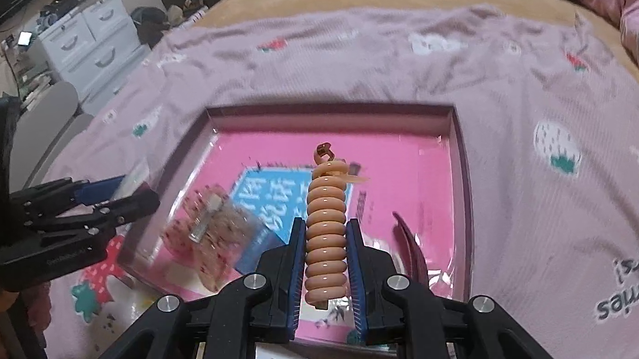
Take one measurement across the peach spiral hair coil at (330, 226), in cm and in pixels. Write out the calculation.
True size ~ 1.6 cm
Edge pixels: (306, 226), (345, 226)
Size in pixels = 345 - 306 = 39 px
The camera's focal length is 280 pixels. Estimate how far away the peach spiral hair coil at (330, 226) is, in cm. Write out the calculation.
Depth = focal length * true size / size in pixels = 280 * 1.6 / 39 = 11.5 cm
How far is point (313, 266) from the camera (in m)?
0.11
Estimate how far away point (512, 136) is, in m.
0.24
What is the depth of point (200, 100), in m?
0.41
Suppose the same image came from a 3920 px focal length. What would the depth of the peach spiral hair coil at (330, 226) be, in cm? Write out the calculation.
Depth = focal length * true size / size in pixels = 3920 * 1.6 / 39 = 160.8 cm
